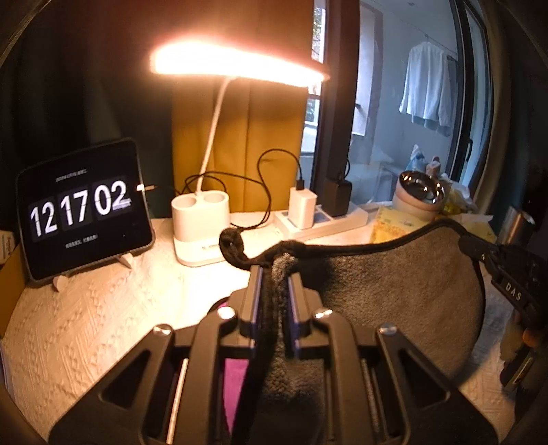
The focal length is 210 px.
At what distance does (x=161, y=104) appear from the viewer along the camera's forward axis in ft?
0.882

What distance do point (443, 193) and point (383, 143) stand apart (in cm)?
201.3

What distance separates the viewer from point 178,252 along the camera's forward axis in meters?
0.287

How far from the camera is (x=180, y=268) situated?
0.272 metres

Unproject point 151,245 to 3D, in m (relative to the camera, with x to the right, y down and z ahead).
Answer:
(-0.197, 0.041, 0.302)

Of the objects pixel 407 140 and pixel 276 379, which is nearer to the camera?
pixel 276 379

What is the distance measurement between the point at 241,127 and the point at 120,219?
23.9 cm

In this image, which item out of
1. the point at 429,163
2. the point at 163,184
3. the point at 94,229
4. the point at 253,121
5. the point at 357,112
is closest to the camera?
the point at 94,229

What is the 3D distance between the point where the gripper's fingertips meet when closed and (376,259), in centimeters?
7.9

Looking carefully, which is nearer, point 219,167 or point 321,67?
point 321,67

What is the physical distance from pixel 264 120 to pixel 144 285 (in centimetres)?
30.6

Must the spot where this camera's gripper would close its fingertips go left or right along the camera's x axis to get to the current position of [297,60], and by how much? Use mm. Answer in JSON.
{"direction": "right", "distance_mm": 21}

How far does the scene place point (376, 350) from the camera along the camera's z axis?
2.38 inches

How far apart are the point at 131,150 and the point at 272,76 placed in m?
0.248

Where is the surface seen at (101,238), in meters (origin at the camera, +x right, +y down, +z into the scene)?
(-0.255, 0.026, 0.237)

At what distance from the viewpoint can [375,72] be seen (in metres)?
1.573

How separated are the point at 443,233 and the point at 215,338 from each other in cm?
23.6

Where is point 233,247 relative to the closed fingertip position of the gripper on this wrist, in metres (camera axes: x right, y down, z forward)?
(-0.025, -0.017, 0.008)

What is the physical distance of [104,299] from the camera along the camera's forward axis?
0.637 feet

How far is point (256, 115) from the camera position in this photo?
0.307 metres

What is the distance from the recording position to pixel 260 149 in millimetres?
342

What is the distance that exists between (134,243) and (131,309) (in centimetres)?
11.0

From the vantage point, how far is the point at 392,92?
5.197 feet

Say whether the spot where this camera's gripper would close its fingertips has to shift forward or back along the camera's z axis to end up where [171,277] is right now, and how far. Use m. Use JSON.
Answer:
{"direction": "forward", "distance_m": 0.125}

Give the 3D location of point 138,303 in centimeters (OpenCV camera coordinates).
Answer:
(-16.4, 10.1, 20.6)

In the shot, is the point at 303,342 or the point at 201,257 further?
the point at 201,257

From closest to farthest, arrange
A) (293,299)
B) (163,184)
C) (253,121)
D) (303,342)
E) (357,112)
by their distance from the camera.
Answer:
(303,342) → (293,299) → (253,121) → (163,184) → (357,112)
